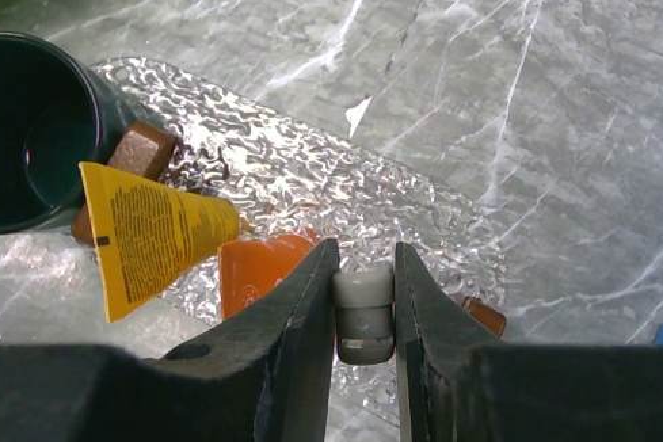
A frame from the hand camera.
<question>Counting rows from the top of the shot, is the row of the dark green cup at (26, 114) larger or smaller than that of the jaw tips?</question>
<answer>Smaller.</answer>
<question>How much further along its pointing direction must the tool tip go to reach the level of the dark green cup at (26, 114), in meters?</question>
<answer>0.133 m.</answer>
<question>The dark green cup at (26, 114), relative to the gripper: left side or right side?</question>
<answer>Left.</answer>
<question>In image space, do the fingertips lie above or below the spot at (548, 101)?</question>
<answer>Below.</answer>
